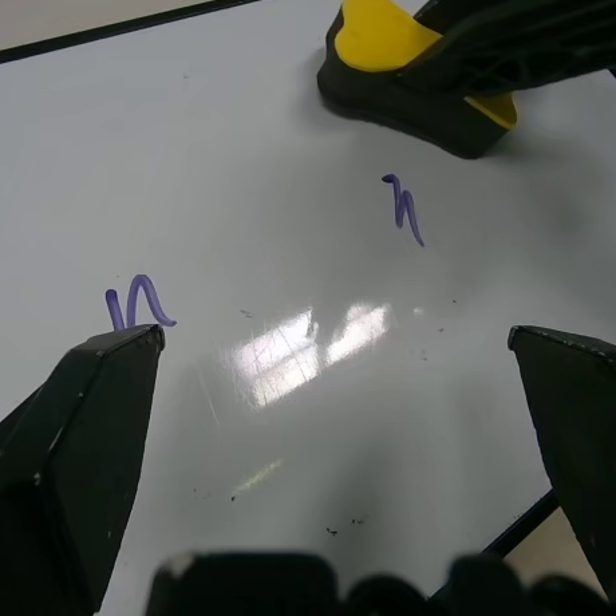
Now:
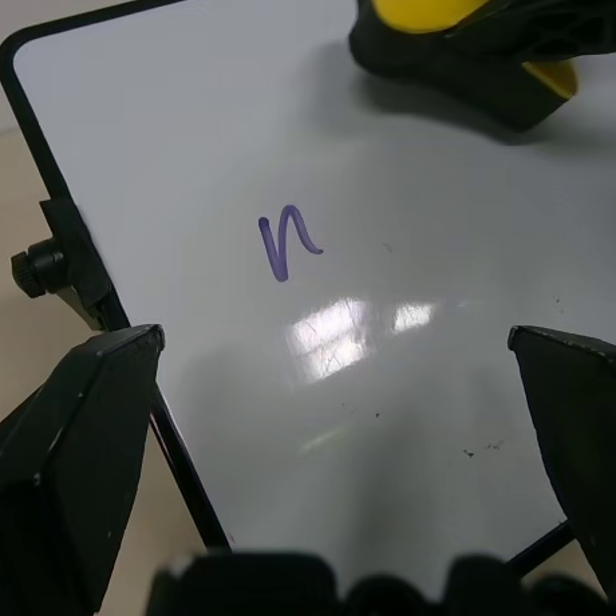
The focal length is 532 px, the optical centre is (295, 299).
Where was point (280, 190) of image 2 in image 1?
[131, 258]
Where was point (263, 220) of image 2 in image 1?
[110, 291]
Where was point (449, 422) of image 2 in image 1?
[312, 501]
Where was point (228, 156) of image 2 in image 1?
[73, 222]
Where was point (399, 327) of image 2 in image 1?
[259, 400]
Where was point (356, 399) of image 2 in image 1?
[211, 485]
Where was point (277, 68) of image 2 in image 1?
[132, 126]
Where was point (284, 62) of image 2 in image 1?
[139, 118]
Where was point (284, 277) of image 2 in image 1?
hidden
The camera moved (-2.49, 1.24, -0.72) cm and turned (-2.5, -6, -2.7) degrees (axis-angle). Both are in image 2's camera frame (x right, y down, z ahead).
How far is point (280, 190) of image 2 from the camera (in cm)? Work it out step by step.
In image 1: (131, 258)
Lens distortion: small
With the camera's turn undone = (131, 258) rotated by (2.5, 6, 2.7) degrees = (192, 230)
Shift in x = 192 − 280 = -88 px
Pixels from centre = 192 − 295 = -103 px
Depth = (focal length × move right − pixels from centre × move ahead) / shift = (532 × (-2.49) − (-103) × (-0.72)) / (-88) = (-1324.68 − 74.16) / (-88) = -1398.84 / (-88) = 15.9 cm
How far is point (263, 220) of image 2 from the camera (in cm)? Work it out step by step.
In image 1: (110, 291)
Lens distortion: small
With the camera's turn undone = (110, 291) rotated by (2.5, 6, 2.7) degrees = (171, 261)
Shift in x = 171 − 263 = -92 px
Pixels from centre = 171 − 295 = -124 px
Depth = (focal length × move right − pixels from centre × move ahead) / shift = (532 × (-2.49) − (-124) × (-0.72)) / (-92) = (-1324.68 − 89.28) / (-92) = -1413.96 / (-92) = 15.4 cm
